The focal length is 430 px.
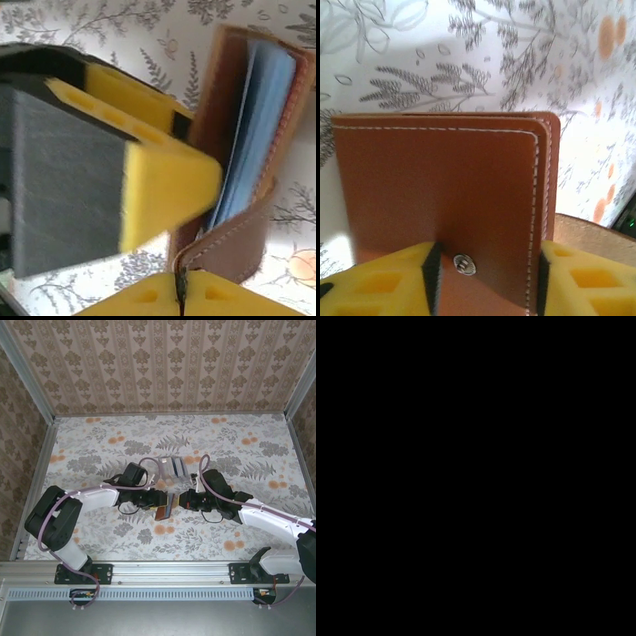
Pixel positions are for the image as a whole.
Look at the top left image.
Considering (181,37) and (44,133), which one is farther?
(181,37)

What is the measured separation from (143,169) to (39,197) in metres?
0.032

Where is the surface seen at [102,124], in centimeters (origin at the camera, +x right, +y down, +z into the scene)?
(-1.6, -1.0, 12.3)

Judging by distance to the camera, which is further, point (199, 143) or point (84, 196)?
point (199, 143)

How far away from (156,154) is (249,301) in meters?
0.056

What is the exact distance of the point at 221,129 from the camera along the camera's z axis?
0.477 ft

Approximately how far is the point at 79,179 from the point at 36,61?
0.227 ft

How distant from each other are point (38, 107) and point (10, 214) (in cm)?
3.5

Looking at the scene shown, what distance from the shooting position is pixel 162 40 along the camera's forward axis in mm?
249

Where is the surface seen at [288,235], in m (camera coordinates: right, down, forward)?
(0.059, 0.035, 0.194)

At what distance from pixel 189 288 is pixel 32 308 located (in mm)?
340

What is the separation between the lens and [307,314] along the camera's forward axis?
18.9 centimetres

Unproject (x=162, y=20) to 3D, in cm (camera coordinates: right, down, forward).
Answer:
(0.3, -8.0, 24.8)

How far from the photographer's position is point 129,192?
125mm

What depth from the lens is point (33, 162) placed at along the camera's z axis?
12.5cm

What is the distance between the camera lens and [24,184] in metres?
0.127

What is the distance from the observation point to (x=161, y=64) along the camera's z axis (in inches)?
9.88

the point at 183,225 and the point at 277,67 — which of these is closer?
the point at 277,67

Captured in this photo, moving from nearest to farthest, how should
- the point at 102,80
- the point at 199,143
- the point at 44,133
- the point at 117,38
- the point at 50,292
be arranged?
the point at 44,133 < the point at 199,143 < the point at 102,80 < the point at 117,38 < the point at 50,292

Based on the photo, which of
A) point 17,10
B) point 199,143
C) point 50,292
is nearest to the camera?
point 199,143

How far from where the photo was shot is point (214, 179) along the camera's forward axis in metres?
0.145

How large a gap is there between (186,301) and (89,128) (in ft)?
0.194

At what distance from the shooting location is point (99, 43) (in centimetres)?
29.6
